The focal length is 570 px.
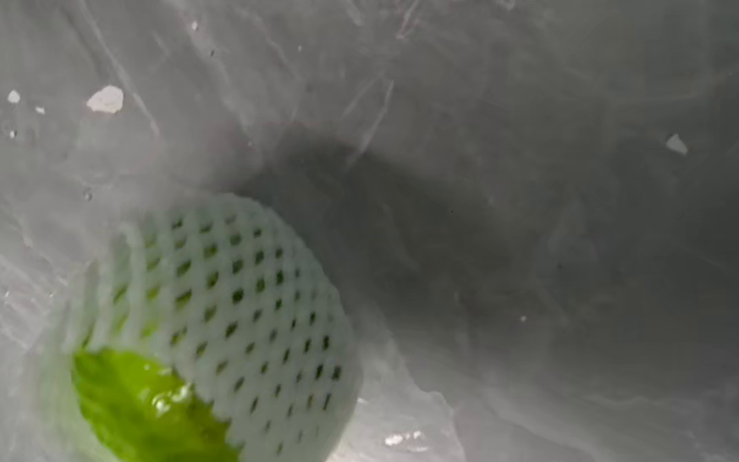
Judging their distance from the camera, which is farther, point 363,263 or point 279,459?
point 363,263

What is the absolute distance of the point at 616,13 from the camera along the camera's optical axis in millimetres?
194

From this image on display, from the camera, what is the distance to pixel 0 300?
194mm

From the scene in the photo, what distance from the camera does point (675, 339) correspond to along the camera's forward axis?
195mm

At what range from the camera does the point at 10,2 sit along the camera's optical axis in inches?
7.58

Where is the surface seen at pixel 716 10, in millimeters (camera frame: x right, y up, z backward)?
(91, 54, -194)

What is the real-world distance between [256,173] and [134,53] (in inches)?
2.28

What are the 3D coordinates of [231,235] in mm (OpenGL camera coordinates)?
(-35, -1, -141)

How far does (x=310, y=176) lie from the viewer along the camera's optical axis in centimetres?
19.4

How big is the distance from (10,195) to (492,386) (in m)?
0.183

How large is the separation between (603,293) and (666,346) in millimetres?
24

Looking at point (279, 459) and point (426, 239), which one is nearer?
point (279, 459)

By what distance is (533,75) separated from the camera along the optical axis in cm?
19.4

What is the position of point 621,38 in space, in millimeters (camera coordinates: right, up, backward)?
(68, 49, -194)

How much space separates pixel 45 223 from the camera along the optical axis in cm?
19.4

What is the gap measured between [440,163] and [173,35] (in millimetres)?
97

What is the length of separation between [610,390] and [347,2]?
14.0cm

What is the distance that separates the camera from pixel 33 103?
193 millimetres

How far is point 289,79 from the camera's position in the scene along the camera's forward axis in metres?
0.194

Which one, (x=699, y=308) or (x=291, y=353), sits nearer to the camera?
(x=291, y=353)

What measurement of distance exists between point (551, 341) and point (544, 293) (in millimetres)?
15
